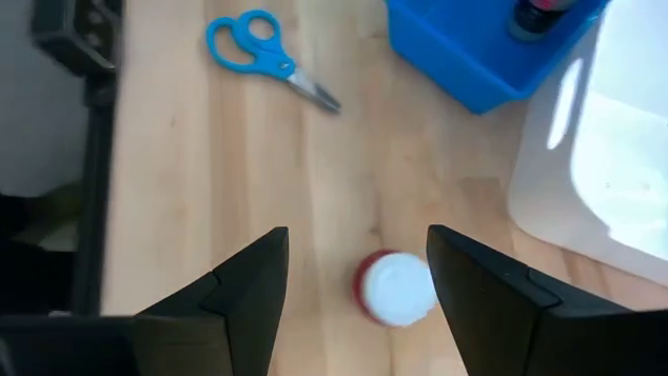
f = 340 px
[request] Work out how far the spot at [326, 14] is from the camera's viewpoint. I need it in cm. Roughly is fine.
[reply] 28 cm
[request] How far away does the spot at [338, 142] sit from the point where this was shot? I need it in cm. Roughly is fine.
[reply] 25 cm
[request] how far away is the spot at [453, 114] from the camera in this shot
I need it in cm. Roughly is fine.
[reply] 26 cm
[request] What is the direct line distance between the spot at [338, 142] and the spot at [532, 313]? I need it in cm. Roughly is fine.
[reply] 20 cm
